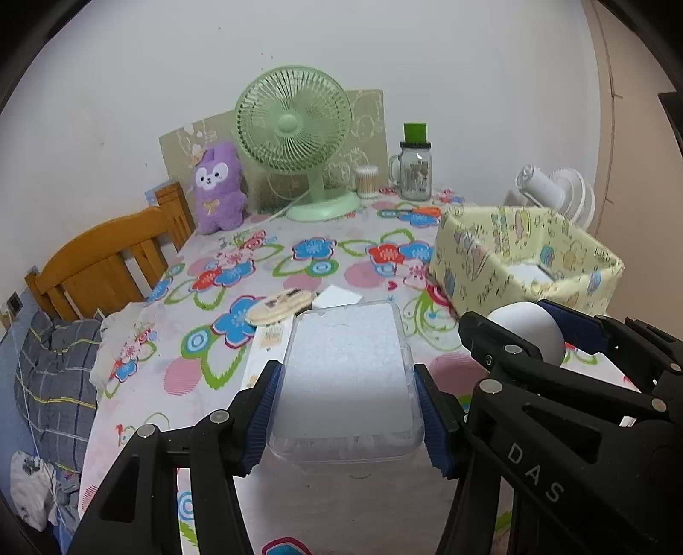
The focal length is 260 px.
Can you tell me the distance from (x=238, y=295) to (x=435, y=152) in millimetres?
643

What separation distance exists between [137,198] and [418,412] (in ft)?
2.71

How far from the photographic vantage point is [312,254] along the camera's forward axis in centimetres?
41.4

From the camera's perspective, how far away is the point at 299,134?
377 mm

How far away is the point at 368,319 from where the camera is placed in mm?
125

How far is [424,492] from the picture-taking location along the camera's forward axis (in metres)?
0.14

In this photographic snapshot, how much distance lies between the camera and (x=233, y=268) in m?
0.41

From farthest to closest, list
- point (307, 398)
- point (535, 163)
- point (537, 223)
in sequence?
1. point (535, 163)
2. point (537, 223)
3. point (307, 398)

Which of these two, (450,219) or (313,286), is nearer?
(450,219)

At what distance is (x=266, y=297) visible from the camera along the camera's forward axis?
33.9 cm

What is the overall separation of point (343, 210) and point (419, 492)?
1.674 feet

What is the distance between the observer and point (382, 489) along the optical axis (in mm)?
151

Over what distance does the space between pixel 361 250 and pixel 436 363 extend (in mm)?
231

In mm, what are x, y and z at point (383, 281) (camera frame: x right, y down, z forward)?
(50, -21, 338)

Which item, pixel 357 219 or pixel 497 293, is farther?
pixel 357 219

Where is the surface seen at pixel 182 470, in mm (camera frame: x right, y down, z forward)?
(-143, 153, 162)

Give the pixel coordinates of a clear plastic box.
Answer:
(345, 376)

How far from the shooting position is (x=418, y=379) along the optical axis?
95mm
